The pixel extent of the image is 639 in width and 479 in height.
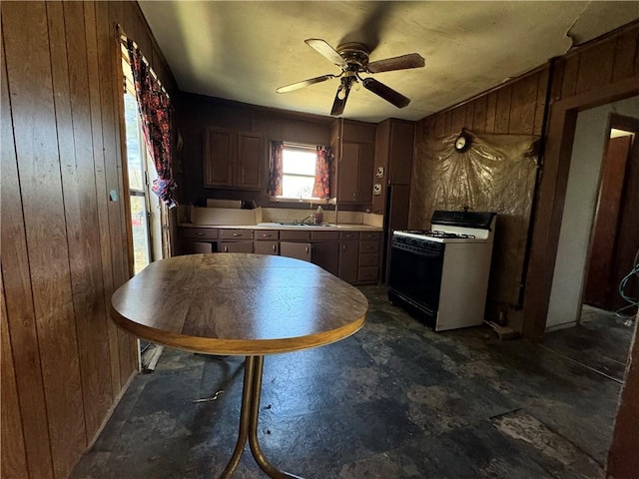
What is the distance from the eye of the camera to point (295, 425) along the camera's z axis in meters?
1.48

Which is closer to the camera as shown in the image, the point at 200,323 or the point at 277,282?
the point at 200,323

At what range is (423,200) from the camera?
12.7 ft

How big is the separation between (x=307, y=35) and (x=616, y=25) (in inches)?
84.5

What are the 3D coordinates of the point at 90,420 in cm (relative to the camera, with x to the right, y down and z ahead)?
(-109, 86, 128)

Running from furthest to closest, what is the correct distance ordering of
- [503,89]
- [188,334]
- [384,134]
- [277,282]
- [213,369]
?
1. [384,134]
2. [503,89]
3. [213,369]
4. [277,282]
5. [188,334]

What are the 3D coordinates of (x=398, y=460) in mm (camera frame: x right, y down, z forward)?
(380, 1057, 1285)

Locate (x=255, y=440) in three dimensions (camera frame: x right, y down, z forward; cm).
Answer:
(-28, 88, 118)

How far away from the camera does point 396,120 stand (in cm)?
395

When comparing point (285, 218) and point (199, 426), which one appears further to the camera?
point (285, 218)

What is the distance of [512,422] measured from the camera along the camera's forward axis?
5.05ft

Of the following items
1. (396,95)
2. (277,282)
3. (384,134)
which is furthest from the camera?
(384,134)

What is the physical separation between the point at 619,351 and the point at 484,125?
248 cm

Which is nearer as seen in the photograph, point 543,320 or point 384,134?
point 543,320

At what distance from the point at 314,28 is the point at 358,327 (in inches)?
84.9

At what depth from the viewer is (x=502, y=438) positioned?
1.43m

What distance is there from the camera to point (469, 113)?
10.4 ft

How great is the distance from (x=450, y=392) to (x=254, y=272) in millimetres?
1517

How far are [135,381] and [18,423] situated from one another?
3.32 ft

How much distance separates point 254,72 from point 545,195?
118 inches

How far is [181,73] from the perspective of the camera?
2826mm

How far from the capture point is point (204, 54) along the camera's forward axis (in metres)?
2.42

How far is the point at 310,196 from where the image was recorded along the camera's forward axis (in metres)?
4.32
